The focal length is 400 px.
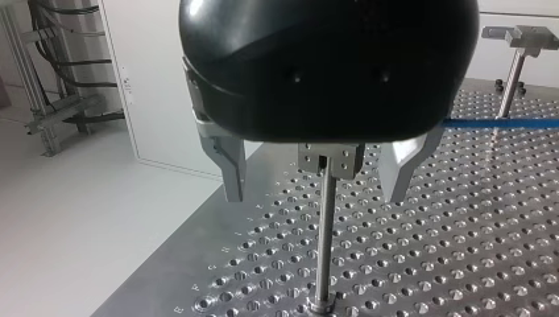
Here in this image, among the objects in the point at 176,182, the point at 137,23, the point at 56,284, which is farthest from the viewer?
the point at 176,182

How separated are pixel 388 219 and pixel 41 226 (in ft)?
4.72

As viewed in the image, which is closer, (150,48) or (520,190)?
(520,190)

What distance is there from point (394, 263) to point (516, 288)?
81mm

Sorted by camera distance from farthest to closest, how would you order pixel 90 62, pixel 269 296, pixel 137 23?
pixel 90 62 > pixel 137 23 > pixel 269 296

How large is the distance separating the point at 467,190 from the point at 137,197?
1.38 m

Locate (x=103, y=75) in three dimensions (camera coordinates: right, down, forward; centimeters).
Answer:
(-83.8, -44.1, 186.8)

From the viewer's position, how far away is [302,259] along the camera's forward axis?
0.30 metres

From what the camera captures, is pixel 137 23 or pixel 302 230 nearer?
pixel 302 230

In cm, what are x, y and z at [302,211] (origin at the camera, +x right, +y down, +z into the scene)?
(1.6, 3.6, 34.8)

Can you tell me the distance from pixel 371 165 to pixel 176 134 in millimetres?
1281

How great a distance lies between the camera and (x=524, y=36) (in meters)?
0.41

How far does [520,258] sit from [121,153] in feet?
5.85

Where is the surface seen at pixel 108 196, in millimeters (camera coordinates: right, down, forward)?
(-679, 97, 1558)

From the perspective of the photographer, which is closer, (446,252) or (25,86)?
(446,252)

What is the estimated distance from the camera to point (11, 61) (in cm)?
211.4

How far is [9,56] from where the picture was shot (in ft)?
6.88

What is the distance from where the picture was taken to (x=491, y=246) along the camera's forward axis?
0.31 metres

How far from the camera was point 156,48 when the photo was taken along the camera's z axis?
140.7cm

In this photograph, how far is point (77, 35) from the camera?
179.7 cm

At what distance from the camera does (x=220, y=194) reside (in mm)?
371

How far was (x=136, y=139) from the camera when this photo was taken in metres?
1.68

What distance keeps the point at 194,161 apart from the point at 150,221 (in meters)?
0.31
